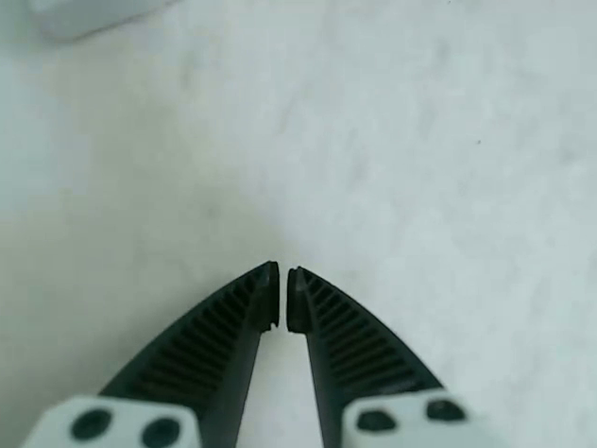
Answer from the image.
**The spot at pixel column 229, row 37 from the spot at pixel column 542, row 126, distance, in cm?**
11.0

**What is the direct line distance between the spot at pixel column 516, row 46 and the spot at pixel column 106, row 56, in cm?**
13.6

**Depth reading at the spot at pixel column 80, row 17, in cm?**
13.5

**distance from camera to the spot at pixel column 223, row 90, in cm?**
14.0

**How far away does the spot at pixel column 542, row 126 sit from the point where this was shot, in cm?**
14.4

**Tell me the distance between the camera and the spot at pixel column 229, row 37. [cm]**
14.1

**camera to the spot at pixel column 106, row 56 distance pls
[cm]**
13.9

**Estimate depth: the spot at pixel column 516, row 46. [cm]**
14.4

